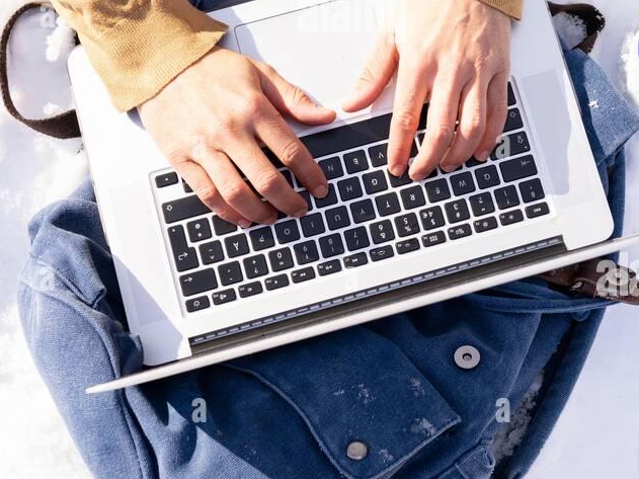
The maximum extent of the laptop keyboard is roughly 26.9 centimeters.
